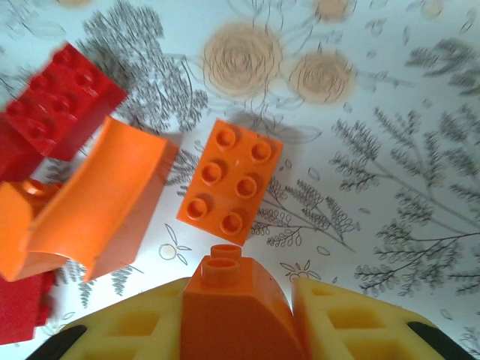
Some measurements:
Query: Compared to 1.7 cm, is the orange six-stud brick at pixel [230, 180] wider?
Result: yes
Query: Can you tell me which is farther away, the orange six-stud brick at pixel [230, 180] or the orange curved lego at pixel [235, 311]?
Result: the orange six-stud brick
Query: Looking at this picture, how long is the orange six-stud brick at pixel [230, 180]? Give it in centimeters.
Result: 4.7 cm
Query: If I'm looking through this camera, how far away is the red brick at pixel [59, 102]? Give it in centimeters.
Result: 13.5 cm
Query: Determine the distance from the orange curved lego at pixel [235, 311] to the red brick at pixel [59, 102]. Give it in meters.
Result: 0.126 m
